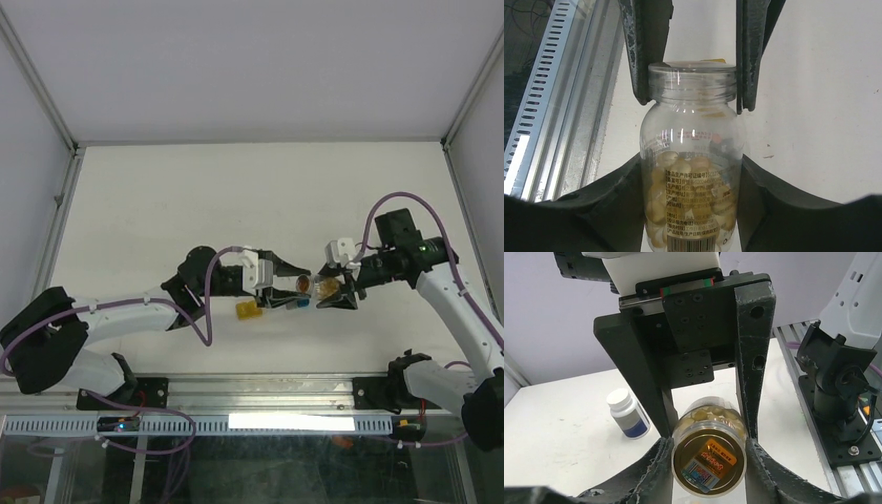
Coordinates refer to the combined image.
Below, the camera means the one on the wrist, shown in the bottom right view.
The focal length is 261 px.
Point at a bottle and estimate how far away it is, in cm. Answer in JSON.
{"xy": [627, 413], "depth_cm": 43.5}
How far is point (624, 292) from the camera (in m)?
0.15
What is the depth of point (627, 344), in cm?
14.6
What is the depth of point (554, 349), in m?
0.68
